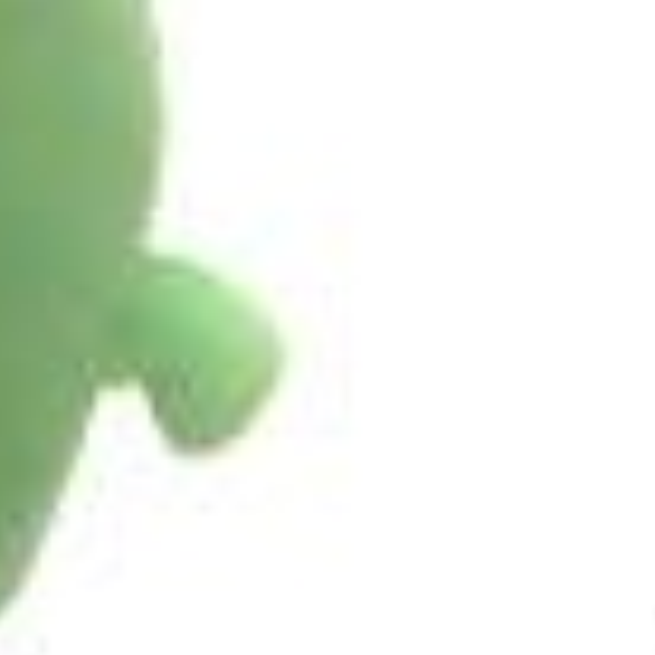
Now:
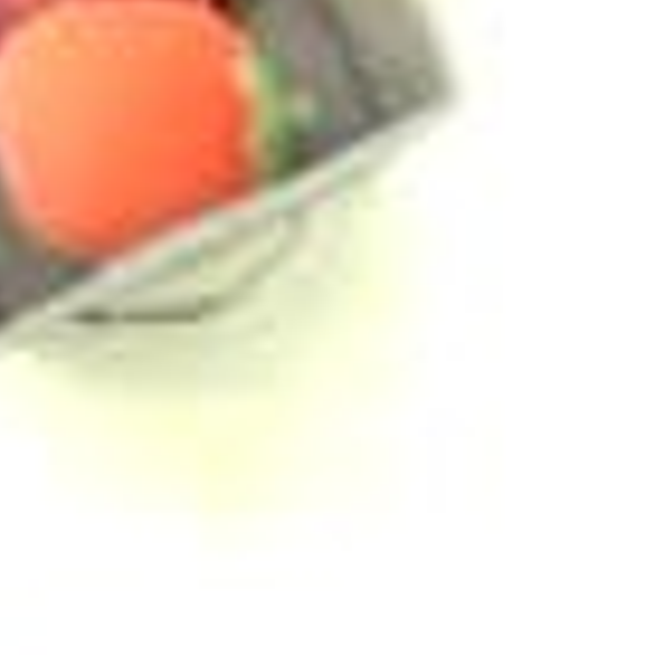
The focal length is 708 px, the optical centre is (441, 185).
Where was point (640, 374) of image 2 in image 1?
[305, 325]
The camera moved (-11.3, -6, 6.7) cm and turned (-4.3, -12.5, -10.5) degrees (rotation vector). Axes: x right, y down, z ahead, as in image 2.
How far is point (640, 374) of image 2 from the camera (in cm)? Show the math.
Match in image 1: (305, 325)
Lens distortion: too large to triangulate
Depth by eye ≈ 38.4 cm
